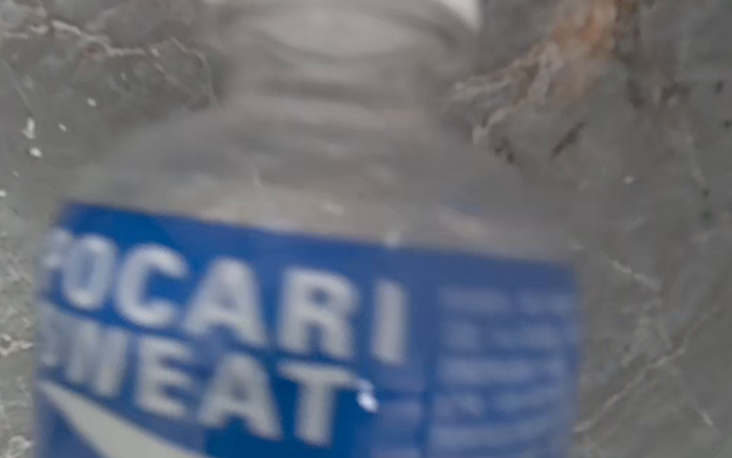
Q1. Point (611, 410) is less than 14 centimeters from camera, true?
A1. yes

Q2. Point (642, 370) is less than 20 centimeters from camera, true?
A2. yes

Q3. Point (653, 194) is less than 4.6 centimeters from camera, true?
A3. no

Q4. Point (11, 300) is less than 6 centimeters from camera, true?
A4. no

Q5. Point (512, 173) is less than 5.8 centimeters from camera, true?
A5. no

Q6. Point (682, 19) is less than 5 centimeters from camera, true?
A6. no

